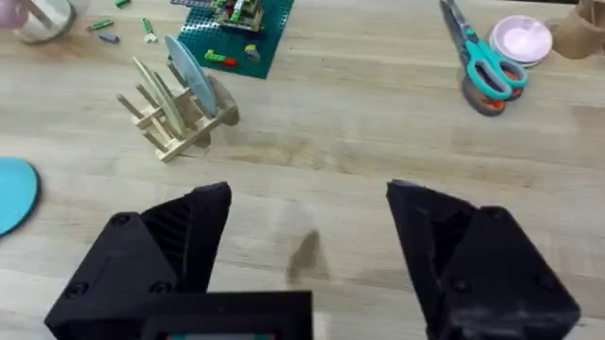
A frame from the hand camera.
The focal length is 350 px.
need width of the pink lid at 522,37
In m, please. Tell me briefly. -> I'd put it at 0.080 metres.
